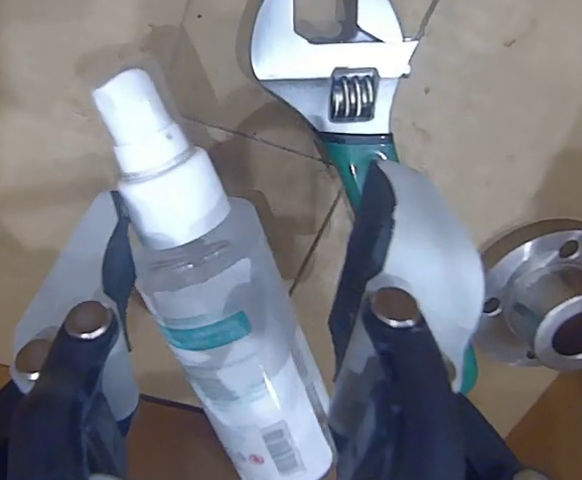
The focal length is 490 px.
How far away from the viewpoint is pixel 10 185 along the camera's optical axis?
13.7 centimetres

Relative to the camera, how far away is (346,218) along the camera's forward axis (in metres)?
0.158

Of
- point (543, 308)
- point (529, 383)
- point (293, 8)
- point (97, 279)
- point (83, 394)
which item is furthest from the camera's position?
point (529, 383)

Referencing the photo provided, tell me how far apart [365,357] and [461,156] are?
90 mm

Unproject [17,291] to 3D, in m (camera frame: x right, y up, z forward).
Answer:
(-0.093, -0.017, 0.156)

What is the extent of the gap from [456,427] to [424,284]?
0.029 metres

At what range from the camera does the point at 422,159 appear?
0.149m

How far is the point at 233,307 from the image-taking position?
11.7 centimetres

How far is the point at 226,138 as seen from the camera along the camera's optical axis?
140mm

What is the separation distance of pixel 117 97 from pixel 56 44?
0.035 metres

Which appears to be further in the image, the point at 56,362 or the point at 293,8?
the point at 293,8

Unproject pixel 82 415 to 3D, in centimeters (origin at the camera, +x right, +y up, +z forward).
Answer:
(-3.2, -2.6, 7.1)

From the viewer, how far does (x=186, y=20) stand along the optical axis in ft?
0.400

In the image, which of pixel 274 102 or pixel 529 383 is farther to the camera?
pixel 529 383

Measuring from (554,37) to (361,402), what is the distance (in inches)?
4.64

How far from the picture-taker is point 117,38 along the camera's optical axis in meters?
0.122

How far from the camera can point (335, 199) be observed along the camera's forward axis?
15.5 cm

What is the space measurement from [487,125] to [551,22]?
33 mm

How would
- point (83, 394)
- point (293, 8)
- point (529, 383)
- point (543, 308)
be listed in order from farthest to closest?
point (529, 383) > point (543, 308) > point (293, 8) > point (83, 394)

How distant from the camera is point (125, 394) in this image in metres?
0.087

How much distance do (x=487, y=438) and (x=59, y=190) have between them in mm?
127

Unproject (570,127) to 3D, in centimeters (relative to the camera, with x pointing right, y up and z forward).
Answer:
(8.6, 3.5, 14.9)
